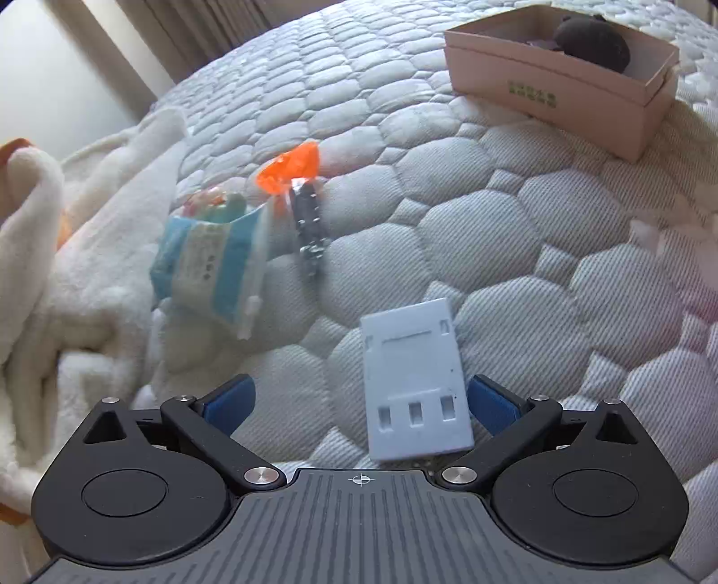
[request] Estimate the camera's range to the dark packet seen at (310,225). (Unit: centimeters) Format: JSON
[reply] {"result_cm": 22}
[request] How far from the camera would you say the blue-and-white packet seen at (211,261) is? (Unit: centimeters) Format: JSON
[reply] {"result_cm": 20}
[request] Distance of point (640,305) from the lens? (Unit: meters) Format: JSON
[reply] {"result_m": 0.13}
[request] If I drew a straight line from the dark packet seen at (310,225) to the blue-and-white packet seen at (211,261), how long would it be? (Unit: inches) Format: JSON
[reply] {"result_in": 3}
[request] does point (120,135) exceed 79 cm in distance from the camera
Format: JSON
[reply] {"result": false}
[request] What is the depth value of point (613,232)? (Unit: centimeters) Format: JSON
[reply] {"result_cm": 16}
